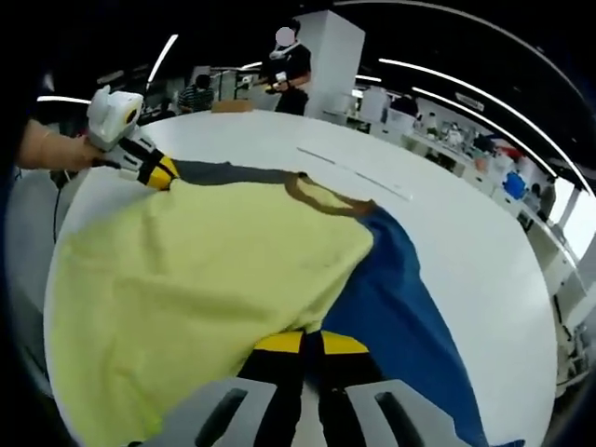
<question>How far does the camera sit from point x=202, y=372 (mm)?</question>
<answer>88 millimetres.</answer>
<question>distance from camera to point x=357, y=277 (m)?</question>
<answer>0.163 metres.</answer>
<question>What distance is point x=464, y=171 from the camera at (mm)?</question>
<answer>1476 millimetres.</answer>
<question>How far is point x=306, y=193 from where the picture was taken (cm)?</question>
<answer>26.5 centimetres.</answer>
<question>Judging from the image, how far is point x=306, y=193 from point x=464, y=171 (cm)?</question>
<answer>211.6 centimetres.</answer>
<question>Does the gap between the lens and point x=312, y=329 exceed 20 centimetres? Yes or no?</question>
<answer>No.</answer>
